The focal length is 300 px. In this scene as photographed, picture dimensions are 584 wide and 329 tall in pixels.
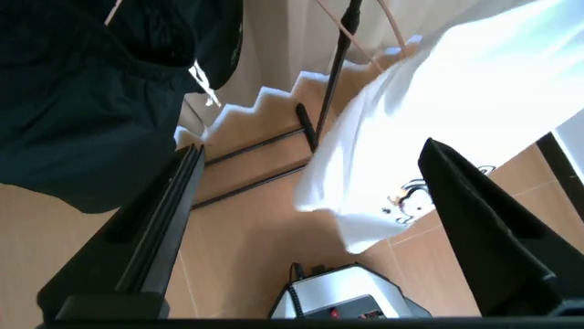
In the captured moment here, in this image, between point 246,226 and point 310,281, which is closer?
point 310,281

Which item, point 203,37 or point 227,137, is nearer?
point 203,37

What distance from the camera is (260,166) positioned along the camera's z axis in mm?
1321

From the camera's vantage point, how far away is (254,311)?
1171 millimetres

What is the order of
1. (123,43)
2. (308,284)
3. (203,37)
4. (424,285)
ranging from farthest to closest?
(424,285) > (308,284) > (203,37) > (123,43)

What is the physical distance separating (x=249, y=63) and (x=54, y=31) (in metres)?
0.849

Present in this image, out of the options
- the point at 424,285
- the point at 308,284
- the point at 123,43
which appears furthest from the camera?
the point at 424,285

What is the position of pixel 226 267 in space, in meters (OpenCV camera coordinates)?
(-0.252, 0.421, 1.215)

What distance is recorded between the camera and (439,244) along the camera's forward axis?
1.245m

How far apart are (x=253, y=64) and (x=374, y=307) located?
0.941m

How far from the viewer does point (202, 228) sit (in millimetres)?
1253

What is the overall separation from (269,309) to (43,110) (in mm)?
1082

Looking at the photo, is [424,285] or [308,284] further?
[424,285]

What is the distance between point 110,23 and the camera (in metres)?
0.373

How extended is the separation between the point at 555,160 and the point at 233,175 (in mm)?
1425

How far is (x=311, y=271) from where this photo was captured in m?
1.199

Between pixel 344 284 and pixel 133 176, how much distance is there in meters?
0.736

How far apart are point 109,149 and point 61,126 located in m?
0.073

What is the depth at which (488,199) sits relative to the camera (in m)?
0.107

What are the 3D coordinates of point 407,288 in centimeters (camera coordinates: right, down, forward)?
(47.4, 50.2, 119.7)

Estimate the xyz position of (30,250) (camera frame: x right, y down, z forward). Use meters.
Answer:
(-1.049, 0.358, 1.214)

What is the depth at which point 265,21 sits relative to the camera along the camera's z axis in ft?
3.012

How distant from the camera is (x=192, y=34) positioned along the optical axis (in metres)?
0.409
